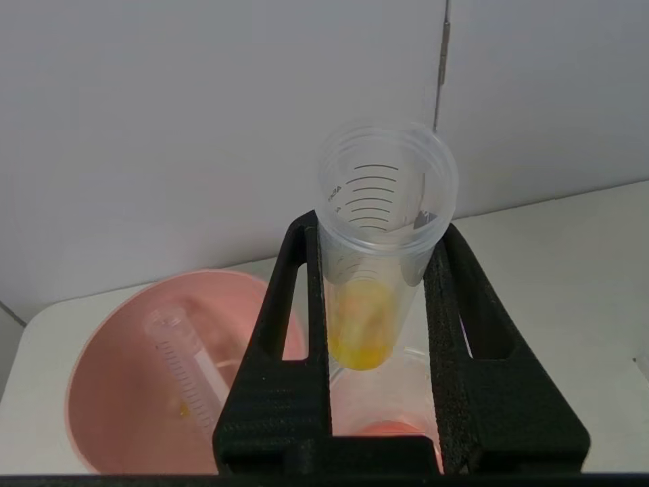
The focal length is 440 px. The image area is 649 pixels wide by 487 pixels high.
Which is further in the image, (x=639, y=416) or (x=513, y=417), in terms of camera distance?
(x=639, y=416)

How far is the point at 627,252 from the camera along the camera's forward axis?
0.39 m

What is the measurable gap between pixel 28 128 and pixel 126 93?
70 mm

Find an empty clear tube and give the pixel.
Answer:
(186, 368)

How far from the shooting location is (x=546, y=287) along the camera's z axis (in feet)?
1.24

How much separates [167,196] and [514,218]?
0.33 metres

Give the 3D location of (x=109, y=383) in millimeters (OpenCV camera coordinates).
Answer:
(-148, 96, 303)

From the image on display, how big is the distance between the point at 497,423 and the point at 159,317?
0.30 metres

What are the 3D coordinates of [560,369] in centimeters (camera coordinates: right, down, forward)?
(18.1, 9.7, 32.9)

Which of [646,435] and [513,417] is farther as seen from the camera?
[646,435]

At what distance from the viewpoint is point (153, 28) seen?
0.858ft

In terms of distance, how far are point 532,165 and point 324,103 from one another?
0.22 metres

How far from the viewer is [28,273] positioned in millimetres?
380

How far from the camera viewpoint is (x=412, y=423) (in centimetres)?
31.3

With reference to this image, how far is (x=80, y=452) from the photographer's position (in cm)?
24.5

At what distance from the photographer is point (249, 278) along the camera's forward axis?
31.7 cm

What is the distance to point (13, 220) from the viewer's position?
337mm

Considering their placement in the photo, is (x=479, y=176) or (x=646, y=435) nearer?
(x=646, y=435)
